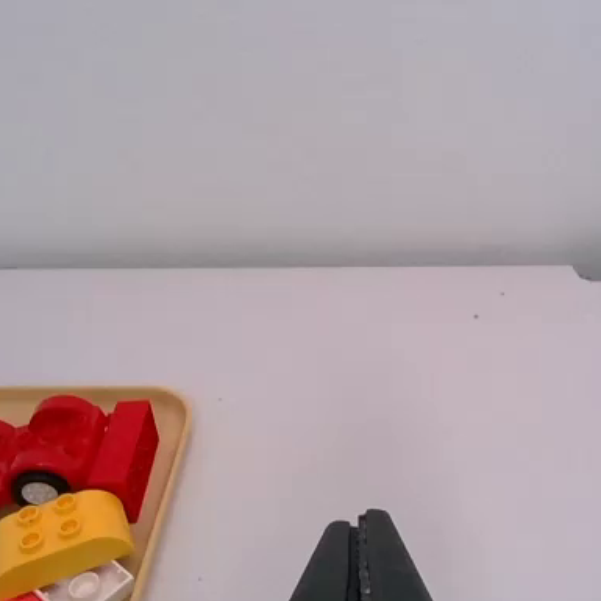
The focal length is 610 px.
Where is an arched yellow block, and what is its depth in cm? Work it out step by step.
Position in the image: (69, 534)
Opposite edges: (36, 506), (63, 577)
Size in pixels = √((63 - 36)² + (577 - 506)²) = 76 px
Real size ≈ 3.5 cm
Depth = focal length · real size / size in pixels = 610 · 3.5 / 76 = 28.1 cm
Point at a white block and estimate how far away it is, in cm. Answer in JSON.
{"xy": [89, 595], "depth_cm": 27.0}
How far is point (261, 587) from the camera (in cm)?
29.2
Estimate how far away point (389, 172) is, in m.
0.546
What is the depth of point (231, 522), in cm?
32.4
